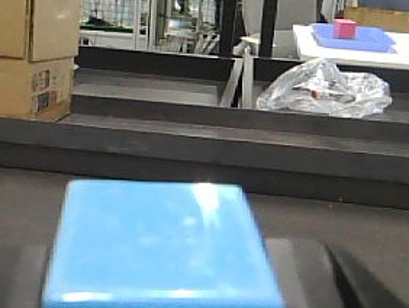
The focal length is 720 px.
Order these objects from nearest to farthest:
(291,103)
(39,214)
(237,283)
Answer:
(237,283)
(39,214)
(291,103)

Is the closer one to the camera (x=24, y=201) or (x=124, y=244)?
(x=124, y=244)

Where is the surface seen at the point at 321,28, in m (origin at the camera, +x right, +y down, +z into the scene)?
(0.360, -0.389, 2.237)

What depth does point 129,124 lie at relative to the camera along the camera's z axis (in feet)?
3.732

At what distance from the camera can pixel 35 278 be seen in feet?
0.331

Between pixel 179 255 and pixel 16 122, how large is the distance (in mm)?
917

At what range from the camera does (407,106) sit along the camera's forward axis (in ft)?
5.577

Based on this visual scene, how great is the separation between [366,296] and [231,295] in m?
0.020

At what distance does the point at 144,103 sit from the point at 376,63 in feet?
2.942

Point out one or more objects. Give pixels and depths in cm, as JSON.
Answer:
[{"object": "pink cube", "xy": [344, 29], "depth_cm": 215.2}, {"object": "light blue block", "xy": [163, 218], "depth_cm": 10.6}, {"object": "crumpled plastic bag", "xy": [325, 86], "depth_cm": 160.9}]

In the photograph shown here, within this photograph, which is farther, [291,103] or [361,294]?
[291,103]

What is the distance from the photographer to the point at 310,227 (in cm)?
91.1

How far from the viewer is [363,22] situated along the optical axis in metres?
2.789

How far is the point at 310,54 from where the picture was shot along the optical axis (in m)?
1.929

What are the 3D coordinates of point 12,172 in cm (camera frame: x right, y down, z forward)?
(-26.8, 2.6, 99.2)

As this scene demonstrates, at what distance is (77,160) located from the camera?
0.990 m

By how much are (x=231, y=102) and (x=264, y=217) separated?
1.943ft

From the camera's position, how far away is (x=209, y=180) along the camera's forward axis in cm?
98.3
